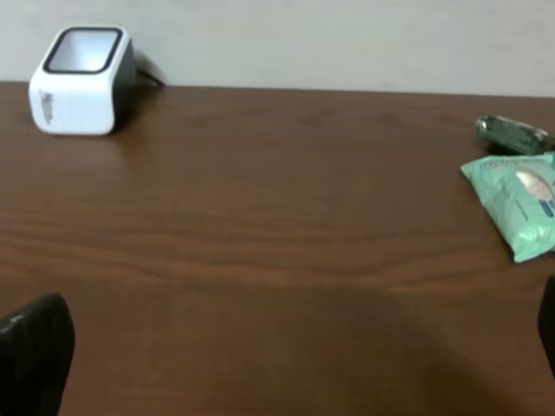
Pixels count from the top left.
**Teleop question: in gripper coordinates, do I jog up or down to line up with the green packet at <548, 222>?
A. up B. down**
B

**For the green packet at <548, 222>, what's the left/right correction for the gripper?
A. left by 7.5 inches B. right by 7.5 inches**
B

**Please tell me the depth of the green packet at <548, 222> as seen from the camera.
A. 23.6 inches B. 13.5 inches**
B

